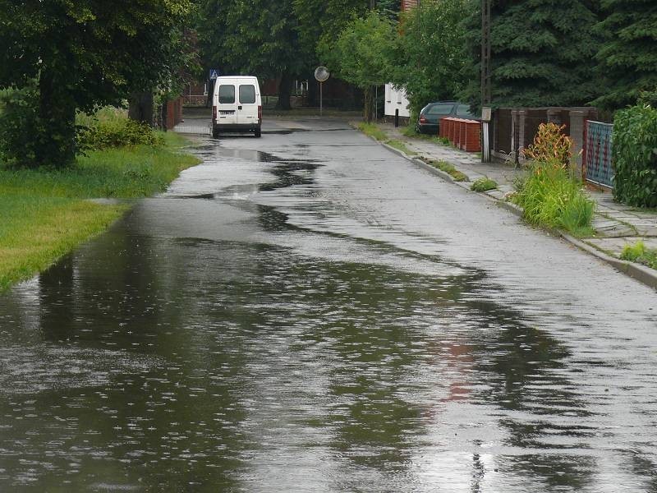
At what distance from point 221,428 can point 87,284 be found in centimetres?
648

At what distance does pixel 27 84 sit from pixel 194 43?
1836 inches

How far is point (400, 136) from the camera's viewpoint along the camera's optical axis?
57.7 meters

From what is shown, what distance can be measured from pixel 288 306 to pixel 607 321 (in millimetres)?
2801

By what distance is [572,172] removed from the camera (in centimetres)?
2141

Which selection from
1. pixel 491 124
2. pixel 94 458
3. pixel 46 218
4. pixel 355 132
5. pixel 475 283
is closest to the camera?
pixel 94 458

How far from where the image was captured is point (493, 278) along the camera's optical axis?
48.0ft

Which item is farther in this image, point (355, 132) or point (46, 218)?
point (355, 132)

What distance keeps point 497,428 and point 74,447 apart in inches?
89.8

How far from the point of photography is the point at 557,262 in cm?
1622

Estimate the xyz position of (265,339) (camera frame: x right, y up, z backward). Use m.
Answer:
(-0.48, -0.71, -10.73)

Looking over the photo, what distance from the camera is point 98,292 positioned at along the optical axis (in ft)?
43.8

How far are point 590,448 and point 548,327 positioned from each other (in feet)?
13.7

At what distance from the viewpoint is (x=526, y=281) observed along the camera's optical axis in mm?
14461

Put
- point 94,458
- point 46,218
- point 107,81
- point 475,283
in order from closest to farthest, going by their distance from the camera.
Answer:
point 94,458 → point 475,283 → point 46,218 → point 107,81

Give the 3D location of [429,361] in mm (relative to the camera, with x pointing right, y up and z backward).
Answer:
(705, -801, -9828)

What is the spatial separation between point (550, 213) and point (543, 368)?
1080 centimetres

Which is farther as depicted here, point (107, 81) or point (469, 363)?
point (107, 81)

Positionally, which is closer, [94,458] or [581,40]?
[94,458]

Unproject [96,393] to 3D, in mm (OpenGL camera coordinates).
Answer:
(-1414, -899, -8625)

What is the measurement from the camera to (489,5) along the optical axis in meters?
38.2

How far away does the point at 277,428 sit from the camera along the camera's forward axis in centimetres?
771

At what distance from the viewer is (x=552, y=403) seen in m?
8.43
